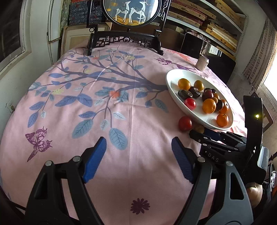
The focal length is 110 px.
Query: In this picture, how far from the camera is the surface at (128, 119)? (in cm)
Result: It's about 19.6 cm away.
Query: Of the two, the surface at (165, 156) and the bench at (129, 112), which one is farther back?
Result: The bench at (129, 112).
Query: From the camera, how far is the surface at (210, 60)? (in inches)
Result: Depth: 42.1 in.
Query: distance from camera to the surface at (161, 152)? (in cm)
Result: The camera is 16.6 cm from the surface at (161, 152).
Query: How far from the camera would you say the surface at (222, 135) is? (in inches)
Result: The camera is 6.4 in from the surface at (222, 135).
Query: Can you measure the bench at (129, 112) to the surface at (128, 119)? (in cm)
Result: About 1.8 cm apart.
